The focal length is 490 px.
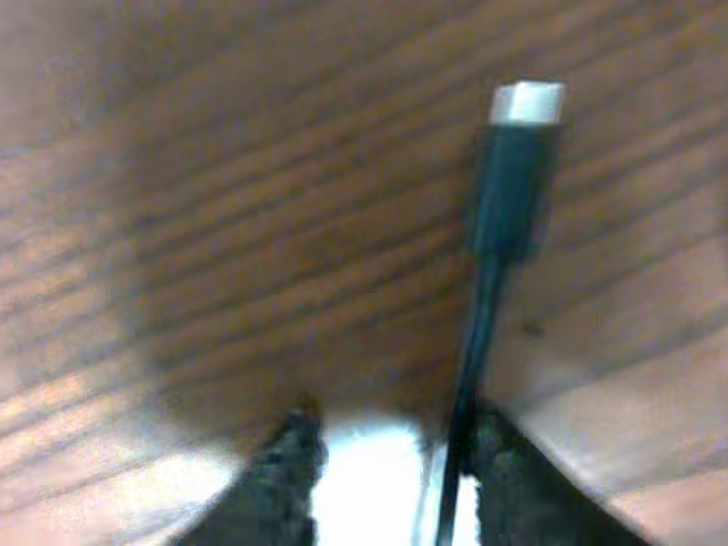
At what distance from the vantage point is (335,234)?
9.1 cm

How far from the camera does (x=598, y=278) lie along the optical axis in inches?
3.70

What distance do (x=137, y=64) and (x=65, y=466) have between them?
80 mm

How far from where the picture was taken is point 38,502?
102mm

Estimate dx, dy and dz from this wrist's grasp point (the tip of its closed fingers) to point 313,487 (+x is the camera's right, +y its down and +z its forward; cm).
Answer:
(-1.2, 0.9, 0.6)

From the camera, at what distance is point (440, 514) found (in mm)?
104

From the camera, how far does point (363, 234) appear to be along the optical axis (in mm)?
91

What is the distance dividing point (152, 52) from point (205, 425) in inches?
2.76

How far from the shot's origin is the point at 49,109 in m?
0.09

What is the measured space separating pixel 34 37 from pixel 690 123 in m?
0.12

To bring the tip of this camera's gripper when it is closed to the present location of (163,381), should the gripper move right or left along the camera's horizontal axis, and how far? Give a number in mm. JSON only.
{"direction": "left", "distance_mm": 41}

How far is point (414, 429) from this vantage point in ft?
0.33

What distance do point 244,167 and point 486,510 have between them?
0.242ft

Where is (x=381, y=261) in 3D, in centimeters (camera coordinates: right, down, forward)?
(0.3, -0.2, 9.3)

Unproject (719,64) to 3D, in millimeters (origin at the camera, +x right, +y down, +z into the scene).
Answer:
(64, -37, 86)

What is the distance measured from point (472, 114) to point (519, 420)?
0.06 metres

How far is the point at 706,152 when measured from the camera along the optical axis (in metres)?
0.09

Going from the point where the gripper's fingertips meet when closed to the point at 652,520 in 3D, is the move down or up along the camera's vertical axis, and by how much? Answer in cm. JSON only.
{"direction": "down", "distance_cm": 2.0}

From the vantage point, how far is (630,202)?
0.09 metres

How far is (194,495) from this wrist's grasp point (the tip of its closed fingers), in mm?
39

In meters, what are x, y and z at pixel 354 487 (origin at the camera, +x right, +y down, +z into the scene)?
(-0.002, 0.045, 0.103)
